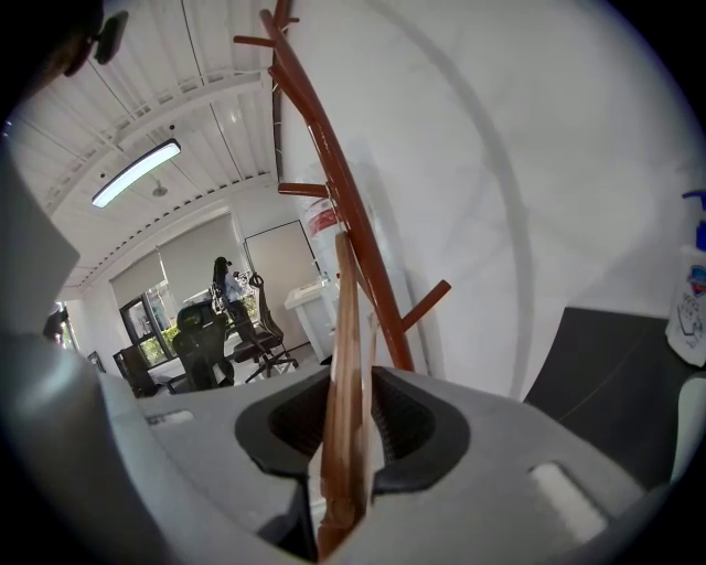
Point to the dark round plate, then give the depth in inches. not found
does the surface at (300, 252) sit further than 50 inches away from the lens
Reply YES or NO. YES
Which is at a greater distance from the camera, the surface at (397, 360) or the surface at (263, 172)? the surface at (263, 172)
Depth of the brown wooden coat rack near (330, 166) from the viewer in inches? 7.3 inches
